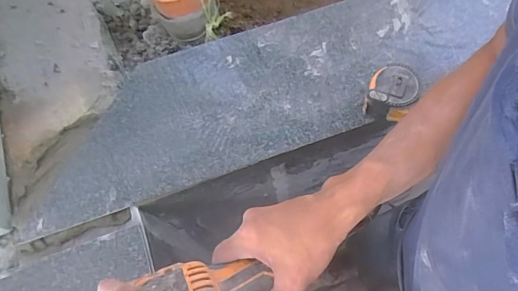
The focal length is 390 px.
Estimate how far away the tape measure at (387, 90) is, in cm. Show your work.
Endpoints: (391, 64), (392, 122)
True size ≈ 7.8 cm
Apparent size = √((392 - 391)² + (122 - 64)²) = 58 px
Depth = focal length · true size / apparent size = 390 · 7.8 / 58 = 52.4 cm
